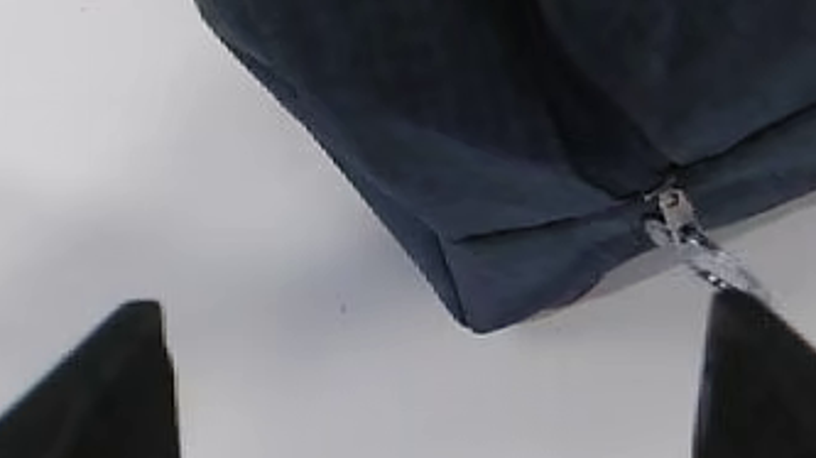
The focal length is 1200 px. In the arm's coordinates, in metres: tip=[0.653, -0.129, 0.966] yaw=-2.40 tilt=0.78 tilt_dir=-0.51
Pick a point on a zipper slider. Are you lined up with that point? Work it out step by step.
Zipper slider: at (675, 226)
Where the gripper would land if it went straight down: (647, 454)
Error right in the image ≈ 0.016 m
Error up in the image ≈ 0.045 m
Image right, in the arm's axes = (cos(yaw), sin(yaw)) = (cos(-2.40), sin(-2.40)) = (-0.737, -0.675)
Image up, in the arm's axes = (-sin(yaw), cos(yaw)) = (0.675, -0.737)
Move = error right * image right + error up * image up = 0.016 * (-0.737, -0.675) + 0.045 * (0.675, -0.737) = (0.019, -0.044) m
Goal = tip + move = (0.653, -0.129) + (0.019, -0.044) = (0.672, -0.173) m
Length of the move = sqrt(0.019^2 + (-0.044)^2) = 0.048 m
Lined up (within 0.02 m)? 0.048 >= 0.02, so no
